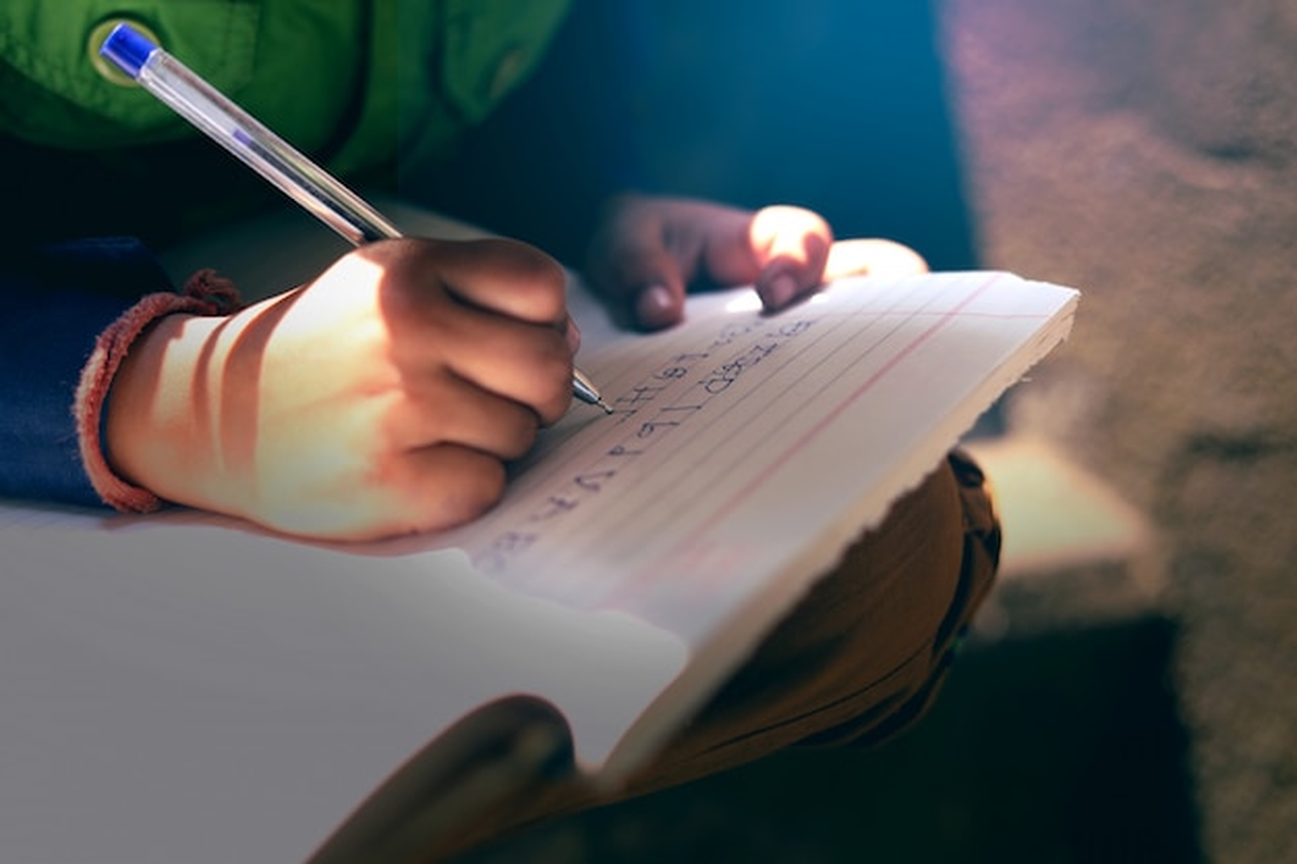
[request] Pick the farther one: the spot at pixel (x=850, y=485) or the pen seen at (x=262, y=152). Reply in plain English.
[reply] Looking at the spot at pixel (x=850, y=485) and the pen seen at (x=262, y=152), the one further back is the pen seen at (x=262, y=152).
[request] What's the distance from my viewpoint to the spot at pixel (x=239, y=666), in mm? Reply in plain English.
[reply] The spot at pixel (x=239, y=666) is at a depth of 255 millimeters.
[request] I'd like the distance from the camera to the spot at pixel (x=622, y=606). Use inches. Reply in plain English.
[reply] Looking through the camera, the spot at pixel (x=622, y=606) is about 9.0 inches away.
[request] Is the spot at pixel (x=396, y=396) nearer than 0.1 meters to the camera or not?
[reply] nope
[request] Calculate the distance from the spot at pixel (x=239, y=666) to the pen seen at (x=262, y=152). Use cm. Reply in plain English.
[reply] The distance separating the spot at pixel (x=239, y=666) and the pen seen at (x=262, y=152) is roughly 11.0 centimeters.
